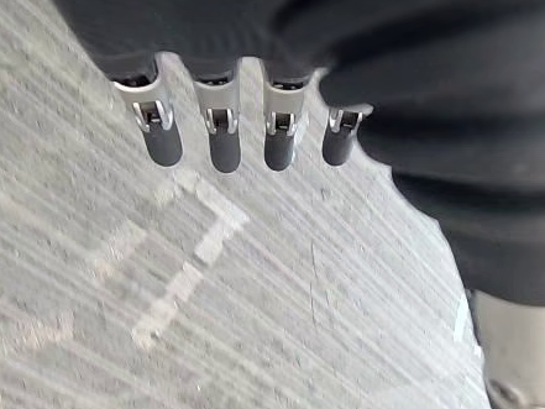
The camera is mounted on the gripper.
depth reading for the surface at (274, 14): 0.055m
depth to the surface at (198, 61): 0.084m
the surface at (407, 179) z-depth: 0.065m
measured depth of the surface at (535, 26): 0.039m
depth gap the surface at (204, 96) vs the surface at (368, 136): 0.074m
the surface at (523, 295) depth from viewpoint: 0.061m
